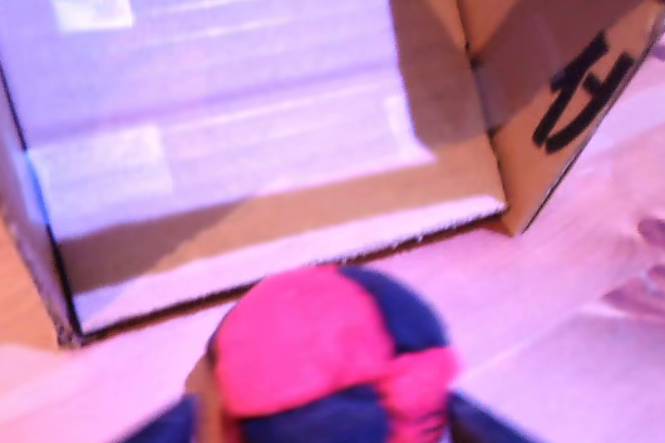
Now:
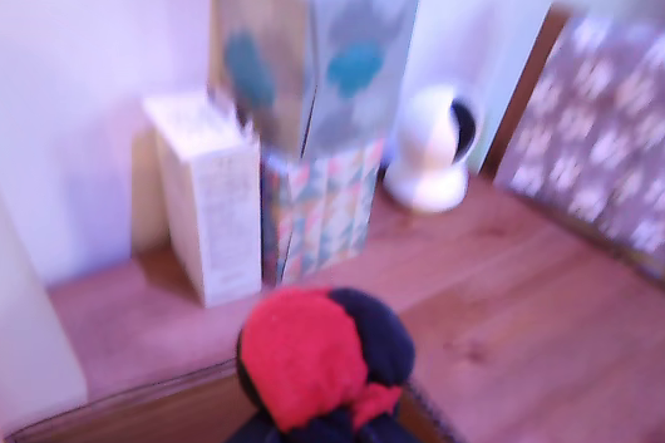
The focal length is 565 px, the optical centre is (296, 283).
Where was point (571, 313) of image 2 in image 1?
out of view
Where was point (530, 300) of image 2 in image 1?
out of view
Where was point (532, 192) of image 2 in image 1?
out of view
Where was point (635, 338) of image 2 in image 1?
out of view
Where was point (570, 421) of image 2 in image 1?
out of view
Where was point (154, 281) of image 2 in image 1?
out of view
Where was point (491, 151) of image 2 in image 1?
out of view
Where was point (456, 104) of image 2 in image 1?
out of view
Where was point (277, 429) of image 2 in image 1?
on the gripper
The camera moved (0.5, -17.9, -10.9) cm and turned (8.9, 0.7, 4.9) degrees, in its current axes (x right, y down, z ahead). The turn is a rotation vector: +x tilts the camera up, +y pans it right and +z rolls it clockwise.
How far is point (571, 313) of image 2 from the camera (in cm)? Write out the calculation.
In image 1: out of view, so can't triangulate
Estimated depth ~ 44.7 cm
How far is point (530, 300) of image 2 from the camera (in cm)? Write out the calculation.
In image 1: out of view, so can't triangulate
Estimated depth ~ 45.4 cm
